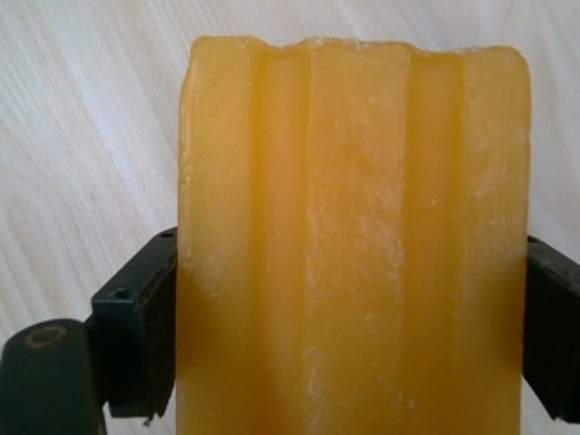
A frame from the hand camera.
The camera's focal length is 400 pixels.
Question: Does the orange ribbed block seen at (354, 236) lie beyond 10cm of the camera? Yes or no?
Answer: No.

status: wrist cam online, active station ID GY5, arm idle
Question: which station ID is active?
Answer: GY5

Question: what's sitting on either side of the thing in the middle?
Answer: black gripper fingers

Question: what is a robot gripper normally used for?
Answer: grasping and holding objects

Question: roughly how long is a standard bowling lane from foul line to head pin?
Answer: It's about 60 feet, or roughly 18.3 metres.

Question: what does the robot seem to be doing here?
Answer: It seems to be gripping a yellow-orange grooved block, or about to.

